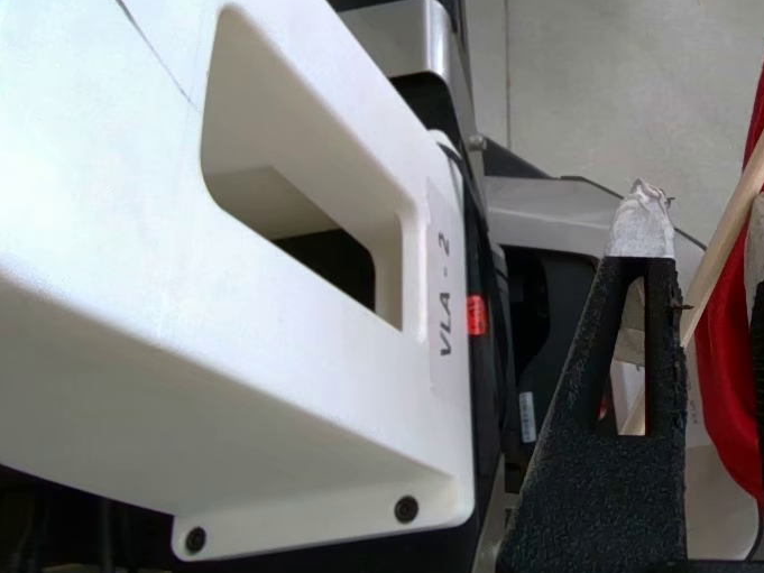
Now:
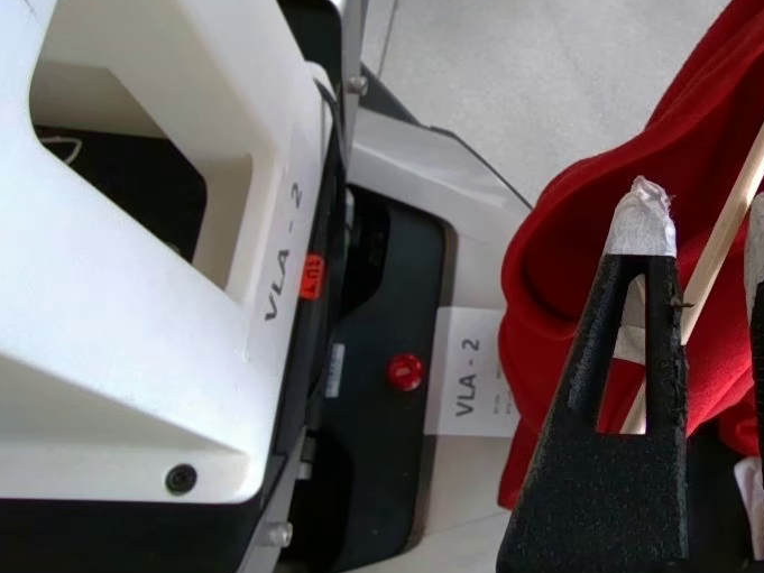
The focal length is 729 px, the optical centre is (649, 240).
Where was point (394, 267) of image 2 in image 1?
[558, 311]
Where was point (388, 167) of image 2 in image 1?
[533, 222]
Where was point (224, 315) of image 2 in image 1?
[406, 352]
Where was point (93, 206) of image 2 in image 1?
[269, 255]
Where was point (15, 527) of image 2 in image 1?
[290, 571]
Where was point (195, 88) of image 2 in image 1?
[337, 162]
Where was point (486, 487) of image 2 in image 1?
hidden
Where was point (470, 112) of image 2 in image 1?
[597, 160]
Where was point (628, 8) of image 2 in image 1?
[719, 20]
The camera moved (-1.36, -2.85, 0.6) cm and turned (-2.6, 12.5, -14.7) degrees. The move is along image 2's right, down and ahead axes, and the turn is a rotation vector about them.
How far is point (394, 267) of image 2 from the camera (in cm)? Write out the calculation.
In image 1: (558, 311)
Lens distortion: small
Corrected for the turn = (558, 311) rotated by (2.6, -12.5, 14.7) degrees = (380, 233)
Parallax in y = 233 - 267 = -34 px
Pixels from centre = 233 - 240 = -7 px
Depth = (focal length * move down - pixels from centre * move ahead) / parallax = (729 * (-2.85) - (-7) * 0.6) / (-34) = (-2077.65 - (-4.2)) / (-34) = -2073.45 / (-34) = 61.0 cm
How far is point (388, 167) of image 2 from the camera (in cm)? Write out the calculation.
In image 1: (533, 222)
Lens distortion: small
Corrected for the turn = (533, 222) rotated by (2.6, -12.5, 14.7) degrees = (376, 135)
Parallax in y = 135 - 167 = -32 px
Pixels from centre = 135 - 240 = -105 px
Depth = (focal length * move down - pixels from centre * move ahead) / parallax = (729 * (-2.85) - (-105) * 0.6) / (-32) = (-2077.65 - (-63)) / (-32) = -2014.65 / (-32) = 63.0 cm
